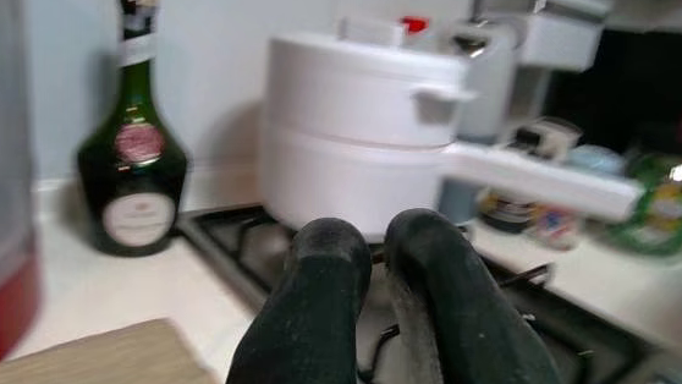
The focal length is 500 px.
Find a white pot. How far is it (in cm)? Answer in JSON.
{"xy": [335, 88], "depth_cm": 41.5}
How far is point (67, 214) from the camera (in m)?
0.512
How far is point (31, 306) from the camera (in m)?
0.359
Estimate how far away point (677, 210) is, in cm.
62.0
